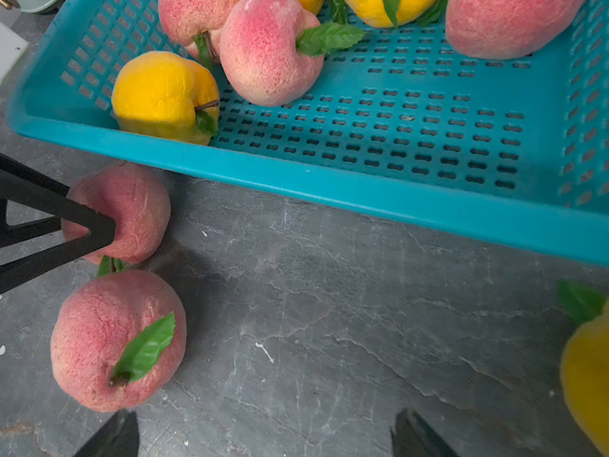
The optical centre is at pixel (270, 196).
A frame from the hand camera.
Estimate the pink peach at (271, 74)'s position minus the fingertip point, component-wise along the camera axes x right, y down, z forward, in cm.
[0.3, -12.6, 13.3]
